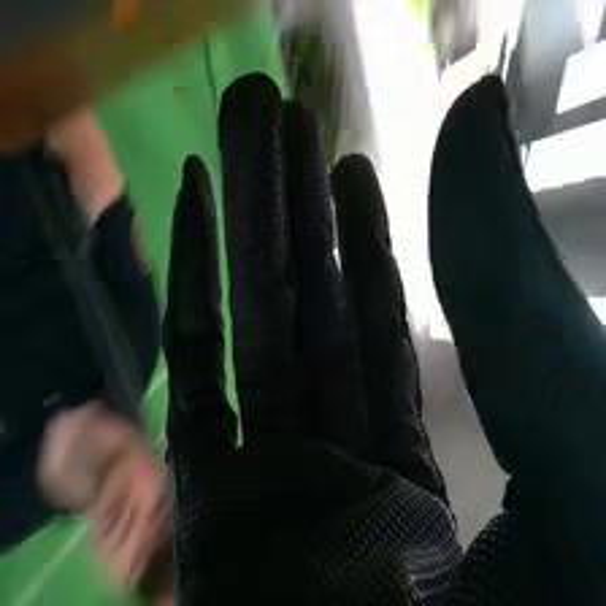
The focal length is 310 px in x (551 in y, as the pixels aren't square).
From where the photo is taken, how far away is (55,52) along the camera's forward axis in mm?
237

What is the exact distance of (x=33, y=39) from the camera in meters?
0.215

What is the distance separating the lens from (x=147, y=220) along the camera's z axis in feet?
3.435
